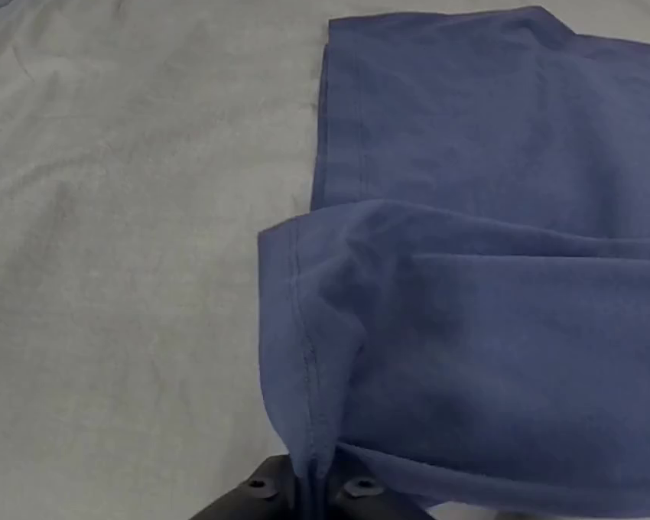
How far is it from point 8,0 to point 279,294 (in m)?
1.195

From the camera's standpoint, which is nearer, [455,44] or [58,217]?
[58,217]

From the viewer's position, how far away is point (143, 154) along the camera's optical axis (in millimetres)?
236

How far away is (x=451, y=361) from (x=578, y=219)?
0.096 m

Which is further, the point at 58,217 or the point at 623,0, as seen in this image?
the point at 623,0

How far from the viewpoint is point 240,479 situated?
13.5cm

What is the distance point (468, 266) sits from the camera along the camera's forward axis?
0.167 m

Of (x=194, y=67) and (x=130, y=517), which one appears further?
(x=194, y=67)

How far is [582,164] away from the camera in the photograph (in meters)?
0.200

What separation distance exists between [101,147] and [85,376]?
15.4 cm

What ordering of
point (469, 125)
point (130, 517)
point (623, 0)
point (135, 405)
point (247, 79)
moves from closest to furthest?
1. point (130, 517)
2. point (135, 405)
3. point (469, 125)
4. point (247, 79)
5. point (623, 0)

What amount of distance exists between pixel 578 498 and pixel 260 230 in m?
0.167

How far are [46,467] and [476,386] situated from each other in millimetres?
165

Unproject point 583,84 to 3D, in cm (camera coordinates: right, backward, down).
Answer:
(17.3, -24.5, -11.7)

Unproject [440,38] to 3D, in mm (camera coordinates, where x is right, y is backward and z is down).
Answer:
(85, -286, -162)

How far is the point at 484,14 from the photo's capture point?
0.300 m

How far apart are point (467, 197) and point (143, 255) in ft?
0.503

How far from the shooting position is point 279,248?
187 millimetres

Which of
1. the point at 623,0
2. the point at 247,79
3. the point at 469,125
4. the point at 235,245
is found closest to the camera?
the point at 235,245

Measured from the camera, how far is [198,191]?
0.215 metres

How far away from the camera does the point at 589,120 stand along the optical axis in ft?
0.725

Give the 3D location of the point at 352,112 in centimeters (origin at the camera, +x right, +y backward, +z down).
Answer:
(1.7, -24.3, -8.6)

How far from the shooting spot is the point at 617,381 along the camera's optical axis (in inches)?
5.07
